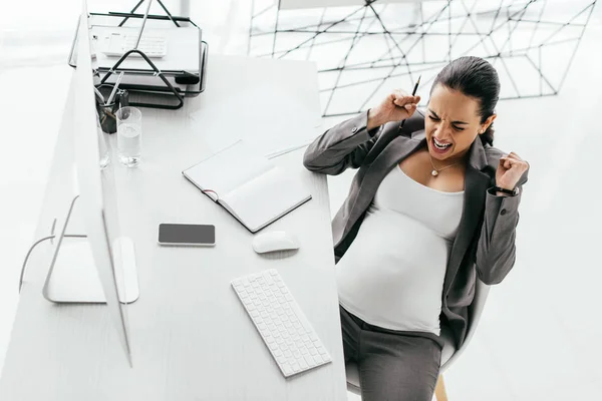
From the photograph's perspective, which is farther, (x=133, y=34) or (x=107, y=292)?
(x=133, y=34)

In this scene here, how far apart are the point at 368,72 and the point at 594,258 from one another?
1.23 metres

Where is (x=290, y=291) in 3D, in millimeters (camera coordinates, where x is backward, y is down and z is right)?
(-1773, 202, -23)

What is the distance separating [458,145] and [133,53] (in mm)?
906

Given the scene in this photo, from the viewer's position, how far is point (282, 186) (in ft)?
6.57

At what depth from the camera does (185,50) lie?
2.21 m

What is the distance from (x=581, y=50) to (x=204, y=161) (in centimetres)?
253

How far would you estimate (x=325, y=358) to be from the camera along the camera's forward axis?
1.65 metres

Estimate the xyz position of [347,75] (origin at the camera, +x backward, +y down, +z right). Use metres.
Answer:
(-3.47, -0.54, 0.20)

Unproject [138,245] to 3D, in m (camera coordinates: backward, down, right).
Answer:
(-1.81, 0.10, -0.37)

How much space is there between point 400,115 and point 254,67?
55cm

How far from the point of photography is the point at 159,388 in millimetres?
1551

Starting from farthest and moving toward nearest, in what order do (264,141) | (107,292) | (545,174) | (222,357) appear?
(545,174) → (264,141) → (222,357) → (107,292)

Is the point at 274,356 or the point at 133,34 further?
the point at 133,34

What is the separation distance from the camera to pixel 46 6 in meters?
3.64

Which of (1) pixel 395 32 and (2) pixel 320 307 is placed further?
(1) pixel 395 32

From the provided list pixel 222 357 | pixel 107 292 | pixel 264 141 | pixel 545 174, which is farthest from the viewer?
pixel 545 174

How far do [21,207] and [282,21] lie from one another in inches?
57.6

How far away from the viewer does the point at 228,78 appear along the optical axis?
7.47 feet

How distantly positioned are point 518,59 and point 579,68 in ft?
1.02

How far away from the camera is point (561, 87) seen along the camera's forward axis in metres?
3.64

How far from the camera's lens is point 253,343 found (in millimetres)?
1660

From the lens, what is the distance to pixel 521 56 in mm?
3730
